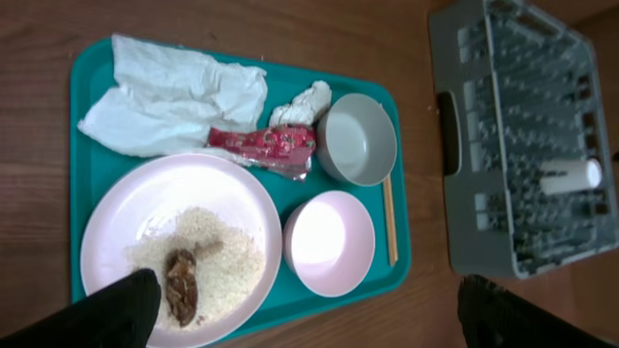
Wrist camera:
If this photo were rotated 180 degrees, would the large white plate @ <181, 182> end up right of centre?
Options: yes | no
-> yes
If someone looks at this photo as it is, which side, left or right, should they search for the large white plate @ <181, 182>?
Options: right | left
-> left
